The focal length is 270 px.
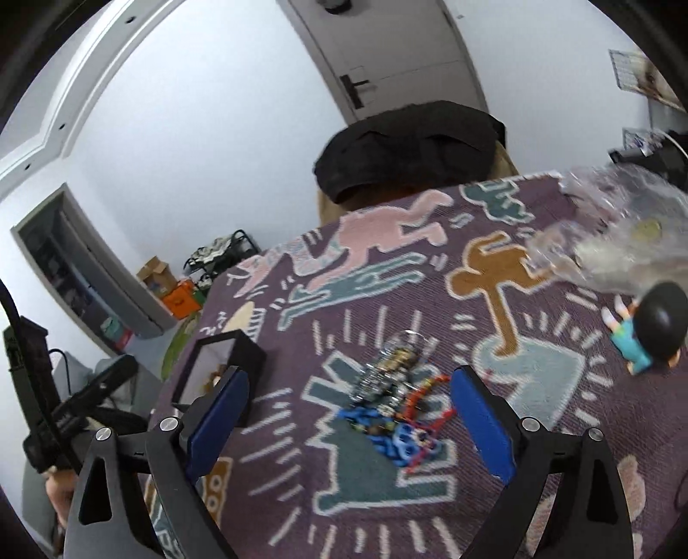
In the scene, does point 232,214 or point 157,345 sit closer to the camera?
point 232,214

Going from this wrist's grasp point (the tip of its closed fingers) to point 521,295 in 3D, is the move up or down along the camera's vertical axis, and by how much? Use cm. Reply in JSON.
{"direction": "up", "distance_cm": 3.7}

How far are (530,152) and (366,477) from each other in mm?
1474

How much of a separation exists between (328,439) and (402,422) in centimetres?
7.8

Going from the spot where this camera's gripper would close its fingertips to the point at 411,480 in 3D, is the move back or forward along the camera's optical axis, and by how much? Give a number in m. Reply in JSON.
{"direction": "forward", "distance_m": 0.045}

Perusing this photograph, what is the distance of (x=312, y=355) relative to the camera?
0.324 metres

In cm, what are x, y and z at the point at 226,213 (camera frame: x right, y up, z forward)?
(-91.9, 62.6, 179.2)

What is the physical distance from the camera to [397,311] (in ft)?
1.037

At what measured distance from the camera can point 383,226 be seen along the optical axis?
1.455 feet

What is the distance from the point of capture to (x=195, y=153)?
1452 millimetres

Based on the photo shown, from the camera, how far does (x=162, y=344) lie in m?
2.294

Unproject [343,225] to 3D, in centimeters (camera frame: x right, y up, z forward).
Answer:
(-0.9, 12.8, 47.1)

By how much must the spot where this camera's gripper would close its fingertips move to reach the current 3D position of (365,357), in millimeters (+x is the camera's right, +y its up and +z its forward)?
(18, -31, 159)

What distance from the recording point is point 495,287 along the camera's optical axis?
10.77 inches

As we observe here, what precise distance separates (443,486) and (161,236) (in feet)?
8.502

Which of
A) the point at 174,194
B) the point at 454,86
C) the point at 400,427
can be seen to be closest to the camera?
the point at 400,427

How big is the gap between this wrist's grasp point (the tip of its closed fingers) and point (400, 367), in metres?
0.130

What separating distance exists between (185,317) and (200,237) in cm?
101.3

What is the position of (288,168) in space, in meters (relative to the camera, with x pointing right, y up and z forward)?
(-0.394, 0.840, 1.572)

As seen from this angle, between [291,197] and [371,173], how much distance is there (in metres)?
1.284

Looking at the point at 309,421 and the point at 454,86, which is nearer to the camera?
the point at 309,421

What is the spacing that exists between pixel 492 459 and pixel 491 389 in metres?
0.162

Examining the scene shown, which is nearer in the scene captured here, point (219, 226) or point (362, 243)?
point (362, 243)

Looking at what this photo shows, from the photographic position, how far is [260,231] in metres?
1.904

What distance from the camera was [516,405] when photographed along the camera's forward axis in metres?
0.178

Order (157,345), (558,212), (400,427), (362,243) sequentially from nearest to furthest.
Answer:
(400,427)
(558,212)
(362,243)
(157,345)

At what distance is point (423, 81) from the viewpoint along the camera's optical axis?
1128 mm
